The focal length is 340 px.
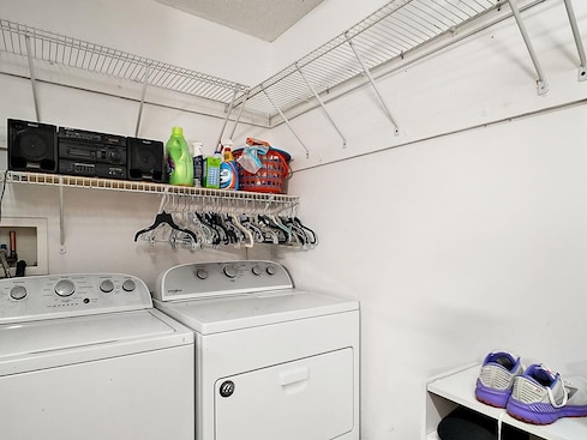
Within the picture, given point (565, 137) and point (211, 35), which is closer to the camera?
point (565, 137)

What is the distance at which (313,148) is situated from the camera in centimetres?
210

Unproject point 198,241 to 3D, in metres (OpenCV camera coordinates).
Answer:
(-0.47, 0.11, 1.71)

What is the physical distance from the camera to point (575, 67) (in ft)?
3.34

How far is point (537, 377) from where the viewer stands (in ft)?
2.85

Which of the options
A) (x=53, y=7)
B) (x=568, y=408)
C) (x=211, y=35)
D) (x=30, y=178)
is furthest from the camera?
(x=211, y=35)

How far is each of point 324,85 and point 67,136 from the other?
131cm

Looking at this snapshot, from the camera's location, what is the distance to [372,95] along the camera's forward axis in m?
1.73

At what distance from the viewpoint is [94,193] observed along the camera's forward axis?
1.84 metres

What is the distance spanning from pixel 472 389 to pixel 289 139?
5.90 feet

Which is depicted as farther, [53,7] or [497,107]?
[53,7]

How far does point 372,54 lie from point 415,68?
28cm

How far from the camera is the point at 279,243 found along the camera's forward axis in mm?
2004

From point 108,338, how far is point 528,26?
175 cm

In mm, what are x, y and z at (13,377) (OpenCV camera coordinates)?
(-769, 434, 956)

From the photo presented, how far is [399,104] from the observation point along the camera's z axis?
1.58 meters

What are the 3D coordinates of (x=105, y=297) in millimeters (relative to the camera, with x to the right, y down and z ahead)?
(-845, 352, 1559)

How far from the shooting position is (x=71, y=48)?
173cm

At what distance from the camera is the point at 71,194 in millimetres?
1793

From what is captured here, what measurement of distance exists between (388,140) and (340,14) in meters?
0.88

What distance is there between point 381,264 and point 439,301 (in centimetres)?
33

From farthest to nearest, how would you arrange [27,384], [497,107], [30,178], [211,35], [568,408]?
1. [211,35]
2. [30,178]
3. [497,107]
4. [27,384]
5. [568,408]

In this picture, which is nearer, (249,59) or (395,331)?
(395,331)
